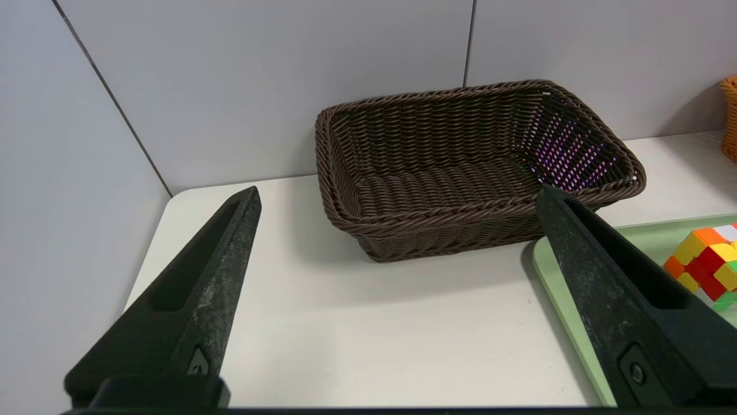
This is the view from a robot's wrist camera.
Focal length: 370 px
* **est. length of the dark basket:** 29.7 centimetres
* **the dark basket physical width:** 18.9 centimetres
